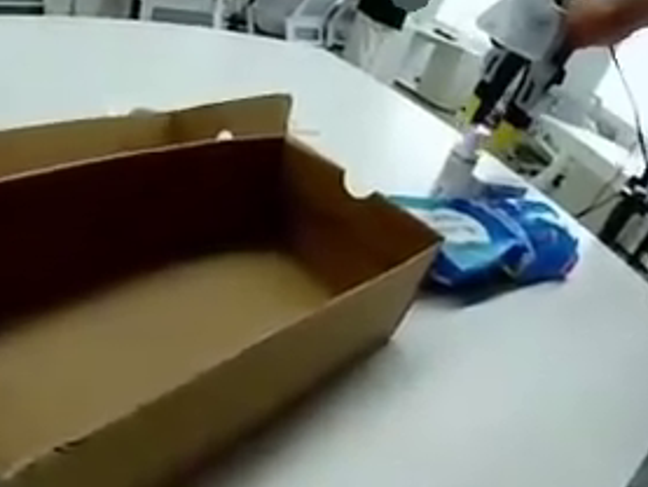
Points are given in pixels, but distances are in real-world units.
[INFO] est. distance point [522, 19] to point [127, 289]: 40 cm
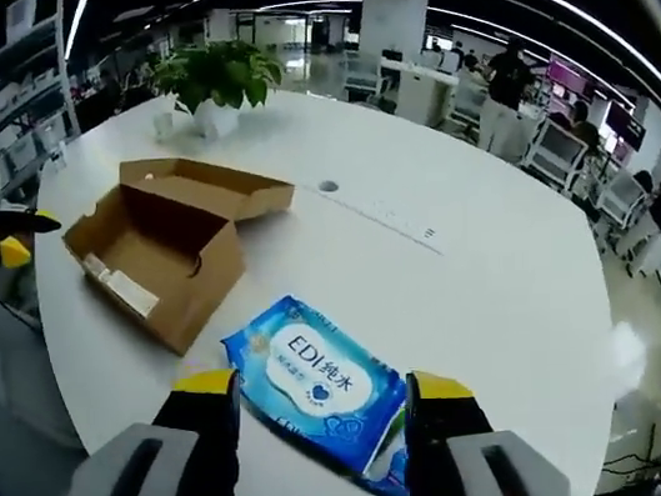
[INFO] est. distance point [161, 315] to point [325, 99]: 109 cm
